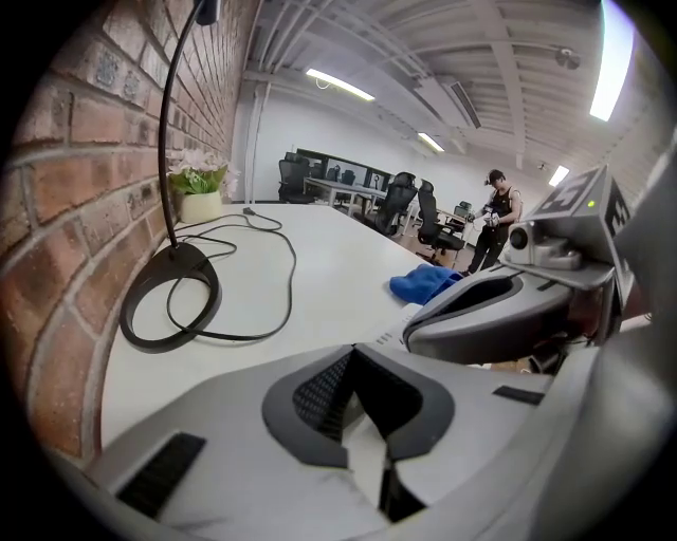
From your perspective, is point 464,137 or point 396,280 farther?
point 464,137

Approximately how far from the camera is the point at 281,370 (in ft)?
0.215

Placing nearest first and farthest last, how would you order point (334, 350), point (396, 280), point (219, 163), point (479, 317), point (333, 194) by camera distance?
point (479, 317) → point (334, 350) → point (396, 280) → point (219, 163) → point (333, 194)

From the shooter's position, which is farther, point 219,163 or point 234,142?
point 234,142

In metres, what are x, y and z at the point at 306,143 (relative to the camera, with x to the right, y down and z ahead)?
(-1.025, -2.714, 2.985)

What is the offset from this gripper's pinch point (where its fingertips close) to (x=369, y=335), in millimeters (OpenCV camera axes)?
(13, 31, 69)

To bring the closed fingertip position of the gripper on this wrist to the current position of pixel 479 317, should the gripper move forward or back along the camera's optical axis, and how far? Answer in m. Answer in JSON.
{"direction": "back", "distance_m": 0.039}

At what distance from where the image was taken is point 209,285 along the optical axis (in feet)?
0.551

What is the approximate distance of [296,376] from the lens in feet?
0.202

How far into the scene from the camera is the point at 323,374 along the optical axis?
2.82 inches

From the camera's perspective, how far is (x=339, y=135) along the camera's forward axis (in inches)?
127.34

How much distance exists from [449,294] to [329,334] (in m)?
0.129

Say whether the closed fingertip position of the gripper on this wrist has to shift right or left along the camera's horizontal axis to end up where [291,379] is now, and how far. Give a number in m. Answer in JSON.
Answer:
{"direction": "left", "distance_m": 0.034}

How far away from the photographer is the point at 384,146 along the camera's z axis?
3.934 metres

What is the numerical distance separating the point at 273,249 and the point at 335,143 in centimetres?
419.8

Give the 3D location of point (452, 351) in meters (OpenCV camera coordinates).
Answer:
(0.056, 0.049, 0.075)

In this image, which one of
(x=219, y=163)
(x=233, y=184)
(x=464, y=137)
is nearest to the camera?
(x=219, y=163)

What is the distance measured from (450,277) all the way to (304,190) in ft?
10.332

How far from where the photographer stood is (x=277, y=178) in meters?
3.056

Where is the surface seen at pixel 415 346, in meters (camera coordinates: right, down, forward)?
(0.040, 0.052, 0.091)

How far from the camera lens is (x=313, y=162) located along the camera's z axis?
341.7 cm

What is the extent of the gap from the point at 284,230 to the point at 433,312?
387mm

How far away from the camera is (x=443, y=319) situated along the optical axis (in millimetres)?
89

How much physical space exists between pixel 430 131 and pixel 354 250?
4.941 metres

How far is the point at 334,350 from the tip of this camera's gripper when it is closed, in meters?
0.023

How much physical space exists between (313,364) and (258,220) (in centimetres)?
46.0

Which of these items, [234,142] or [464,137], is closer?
[234,142]
